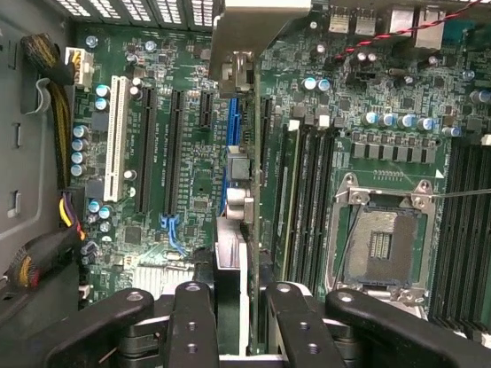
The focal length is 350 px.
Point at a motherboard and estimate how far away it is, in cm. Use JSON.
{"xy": [362, 126], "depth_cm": 25.1}
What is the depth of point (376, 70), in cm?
24.8
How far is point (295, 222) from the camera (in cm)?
25.2
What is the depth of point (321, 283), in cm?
25.6
